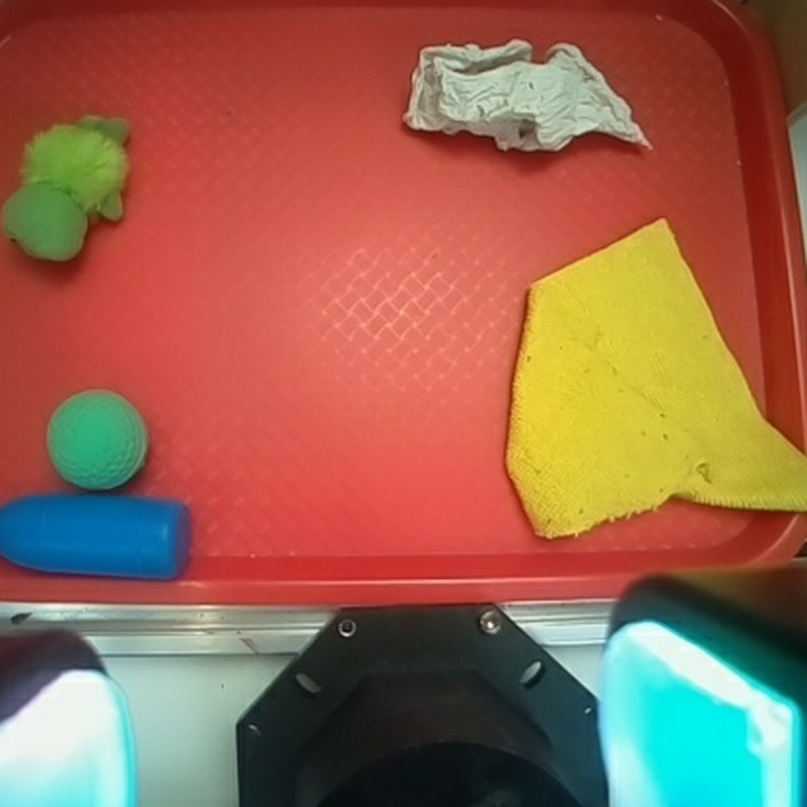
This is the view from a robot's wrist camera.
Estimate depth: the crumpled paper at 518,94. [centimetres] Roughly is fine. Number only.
27

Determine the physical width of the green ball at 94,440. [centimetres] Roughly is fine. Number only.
4

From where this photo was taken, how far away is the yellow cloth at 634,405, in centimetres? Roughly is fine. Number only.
28

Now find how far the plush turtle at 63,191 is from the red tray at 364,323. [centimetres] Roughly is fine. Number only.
14

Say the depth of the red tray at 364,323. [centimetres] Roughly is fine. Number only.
29

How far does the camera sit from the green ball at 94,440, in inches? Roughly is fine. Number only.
10

